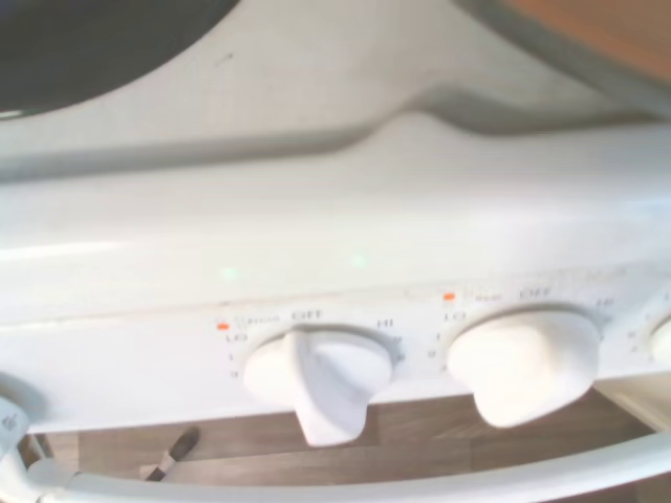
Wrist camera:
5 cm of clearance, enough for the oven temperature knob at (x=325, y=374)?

Yes.

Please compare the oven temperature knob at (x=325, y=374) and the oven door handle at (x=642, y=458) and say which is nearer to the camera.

The nearer one is the oven temperature knob.

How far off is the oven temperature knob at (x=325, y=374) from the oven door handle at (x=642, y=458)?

My estimate is 18.2 cm.

